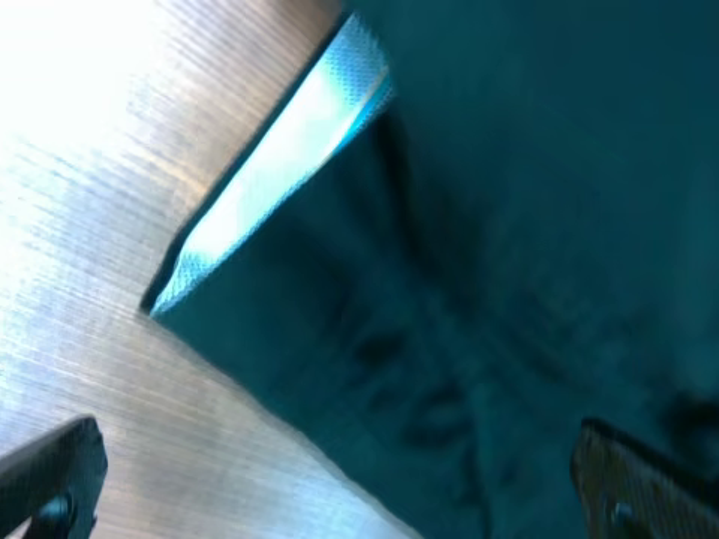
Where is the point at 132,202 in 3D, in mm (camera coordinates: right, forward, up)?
(-66, 140, 19)

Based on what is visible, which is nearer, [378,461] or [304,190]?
[304,190]

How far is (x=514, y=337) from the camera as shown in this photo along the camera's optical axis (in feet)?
0.638

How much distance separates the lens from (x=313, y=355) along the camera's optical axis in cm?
17.1

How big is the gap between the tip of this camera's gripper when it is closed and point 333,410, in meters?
0.086

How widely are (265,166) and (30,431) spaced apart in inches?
4.36

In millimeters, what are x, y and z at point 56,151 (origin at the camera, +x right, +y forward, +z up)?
(-83, 130, 32)

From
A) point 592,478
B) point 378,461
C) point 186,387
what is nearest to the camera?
point 592,478

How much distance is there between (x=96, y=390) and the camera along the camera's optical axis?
0.150 metres

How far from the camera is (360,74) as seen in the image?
0.150 meters

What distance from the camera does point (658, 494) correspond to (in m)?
0.072

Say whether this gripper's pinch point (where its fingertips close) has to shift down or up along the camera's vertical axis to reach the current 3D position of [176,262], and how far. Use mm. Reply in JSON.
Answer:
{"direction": "up", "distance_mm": 36}

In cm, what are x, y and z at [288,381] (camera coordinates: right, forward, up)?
(-2.5, 17.0, -3.9)

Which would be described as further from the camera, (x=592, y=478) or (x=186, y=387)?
(x=186, y=387)

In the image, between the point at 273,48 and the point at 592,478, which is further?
the point at 273,48

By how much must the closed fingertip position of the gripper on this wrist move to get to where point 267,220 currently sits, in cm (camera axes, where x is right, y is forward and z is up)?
(-2.5, 5.8, 4.9)

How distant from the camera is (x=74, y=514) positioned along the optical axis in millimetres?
83

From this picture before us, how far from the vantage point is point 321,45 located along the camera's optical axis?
145mm

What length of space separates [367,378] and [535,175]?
93mm

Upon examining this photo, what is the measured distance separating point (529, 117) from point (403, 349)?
3.59 inches

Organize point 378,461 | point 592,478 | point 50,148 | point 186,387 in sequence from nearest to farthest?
point 592,478 → point 50,148 → point 186,387 → point 378,461

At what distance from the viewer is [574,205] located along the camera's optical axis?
17.3 cm

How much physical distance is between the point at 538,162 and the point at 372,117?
0.194 feet

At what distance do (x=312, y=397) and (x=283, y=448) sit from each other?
22mm

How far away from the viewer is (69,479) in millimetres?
81

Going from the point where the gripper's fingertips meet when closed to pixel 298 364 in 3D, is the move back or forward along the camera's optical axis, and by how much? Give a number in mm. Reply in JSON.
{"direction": "forward", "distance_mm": 75}

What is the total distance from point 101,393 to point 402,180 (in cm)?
11.9
